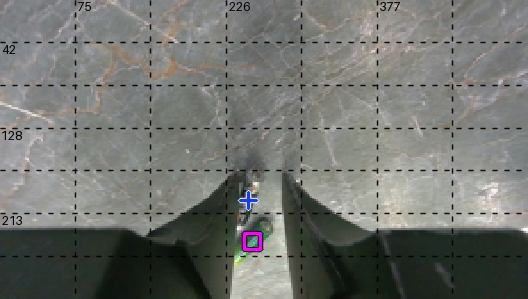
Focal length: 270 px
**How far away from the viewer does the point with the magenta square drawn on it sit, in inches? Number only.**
6.7

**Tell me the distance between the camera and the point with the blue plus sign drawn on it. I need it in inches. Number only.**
6.3

